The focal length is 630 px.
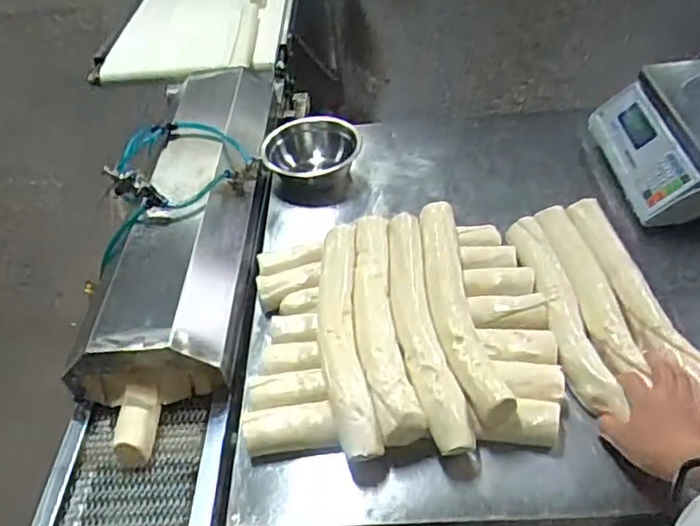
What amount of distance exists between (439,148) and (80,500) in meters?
0.819

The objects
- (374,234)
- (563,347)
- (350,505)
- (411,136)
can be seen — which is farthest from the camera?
(411,136)

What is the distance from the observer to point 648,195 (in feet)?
3.089

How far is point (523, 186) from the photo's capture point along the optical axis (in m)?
1.032

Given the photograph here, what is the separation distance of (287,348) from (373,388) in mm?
150

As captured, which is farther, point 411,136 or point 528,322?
point 411,136

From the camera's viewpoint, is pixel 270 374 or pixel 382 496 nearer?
pixel 382 496

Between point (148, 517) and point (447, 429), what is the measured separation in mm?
352

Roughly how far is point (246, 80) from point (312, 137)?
21.1 cm

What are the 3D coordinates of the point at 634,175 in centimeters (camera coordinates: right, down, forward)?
(43.2, -13.3, 96.2)

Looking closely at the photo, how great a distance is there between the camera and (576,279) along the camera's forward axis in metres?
0.843

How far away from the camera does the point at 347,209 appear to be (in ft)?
3.457

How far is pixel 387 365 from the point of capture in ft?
2.435

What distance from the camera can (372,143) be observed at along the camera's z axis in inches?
47.19

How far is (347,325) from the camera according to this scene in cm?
79.1

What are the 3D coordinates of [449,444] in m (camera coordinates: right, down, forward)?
(0.107, 0.195, 0.682)

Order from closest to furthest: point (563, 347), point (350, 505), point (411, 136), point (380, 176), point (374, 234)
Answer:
1. point (350, 505)
2. point (563, 347)
3. point (374, 234)
4. point (380, 176)
5. point (411, 136)

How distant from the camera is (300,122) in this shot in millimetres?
1161

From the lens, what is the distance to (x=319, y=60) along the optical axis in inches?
95.24

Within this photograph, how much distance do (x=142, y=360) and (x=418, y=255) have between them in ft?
1.262

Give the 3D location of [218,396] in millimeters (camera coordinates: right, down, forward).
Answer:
(-169, 172, 817)

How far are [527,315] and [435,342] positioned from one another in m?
0.147

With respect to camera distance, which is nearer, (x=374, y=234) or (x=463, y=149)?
(x=374, y=234)
